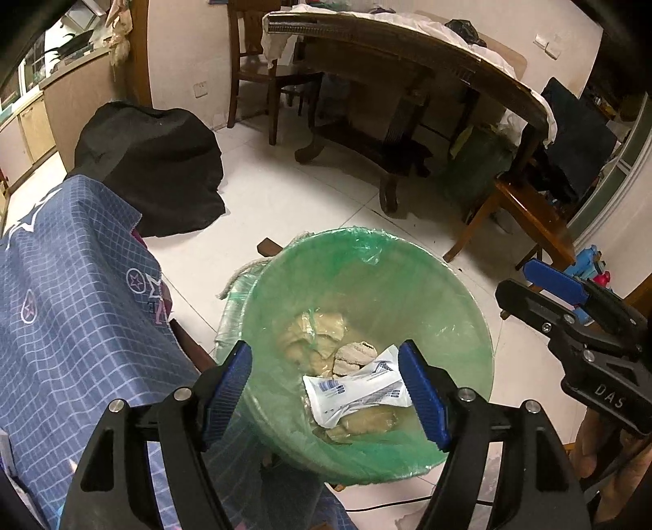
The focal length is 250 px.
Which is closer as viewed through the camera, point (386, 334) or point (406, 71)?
point (386, 334)

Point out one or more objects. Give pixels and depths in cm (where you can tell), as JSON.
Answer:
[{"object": "dark wooden table", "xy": [407, 53]}, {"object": "blue checked cloth", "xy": [61, 306]}, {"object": "beige knitted cloth wad", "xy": [354, 352]}, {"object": "wooden chair", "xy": [525, 212], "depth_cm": 60.6}, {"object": "black cover", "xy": [155, 162], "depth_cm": 72.8}, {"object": "green bag", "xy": [468, 309], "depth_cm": 26.5}]

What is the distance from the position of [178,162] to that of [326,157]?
75.7 cm

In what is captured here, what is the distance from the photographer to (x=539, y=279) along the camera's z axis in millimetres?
156

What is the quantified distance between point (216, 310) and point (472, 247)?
1127 millimetres

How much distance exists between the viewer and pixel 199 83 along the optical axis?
953 mm

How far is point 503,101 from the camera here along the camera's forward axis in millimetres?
335

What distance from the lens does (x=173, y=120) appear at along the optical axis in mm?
816

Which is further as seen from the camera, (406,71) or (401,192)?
(401,192)

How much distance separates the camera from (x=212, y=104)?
3.713 ft

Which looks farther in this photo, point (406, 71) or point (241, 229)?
point (241, 229)

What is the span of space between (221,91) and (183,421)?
168.7 cm

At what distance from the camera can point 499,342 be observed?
2.624 ft

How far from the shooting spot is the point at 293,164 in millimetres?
1159

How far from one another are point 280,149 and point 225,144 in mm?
330

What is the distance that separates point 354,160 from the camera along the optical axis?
49.62 inches

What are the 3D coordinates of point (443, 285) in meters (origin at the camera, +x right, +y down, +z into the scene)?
(0.149, 0.009, 0.292)

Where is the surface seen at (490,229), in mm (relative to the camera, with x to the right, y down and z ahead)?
(940, -281, 1183)
